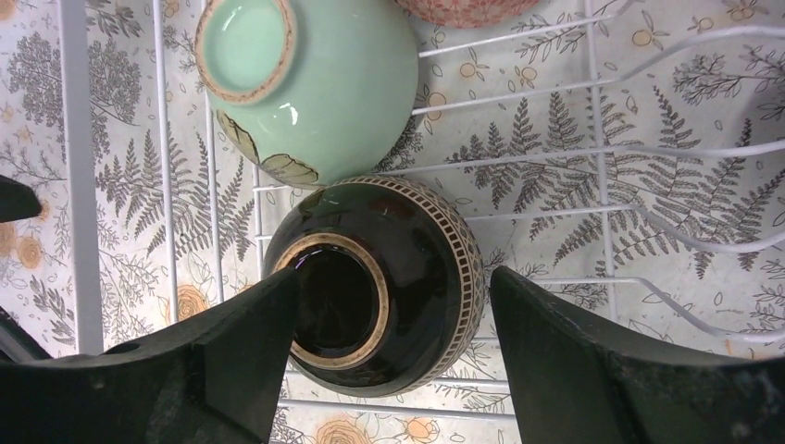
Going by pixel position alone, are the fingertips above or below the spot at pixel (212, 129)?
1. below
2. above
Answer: 1
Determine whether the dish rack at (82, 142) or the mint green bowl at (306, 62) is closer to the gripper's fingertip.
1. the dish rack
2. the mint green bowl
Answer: 2
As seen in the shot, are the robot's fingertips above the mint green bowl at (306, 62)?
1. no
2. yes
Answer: 1
